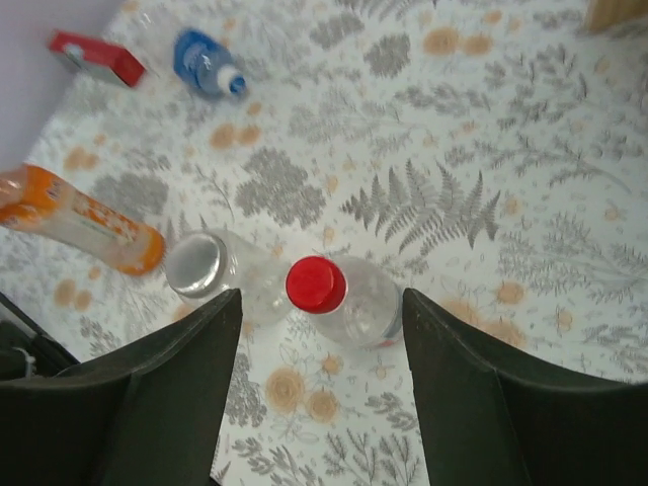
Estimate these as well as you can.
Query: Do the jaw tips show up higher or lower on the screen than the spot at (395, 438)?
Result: Higher.
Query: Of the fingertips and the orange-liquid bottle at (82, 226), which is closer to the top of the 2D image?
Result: The orange-liquid bottle at (82, 226).
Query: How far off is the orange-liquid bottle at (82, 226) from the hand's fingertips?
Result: 33.6 centimeters.
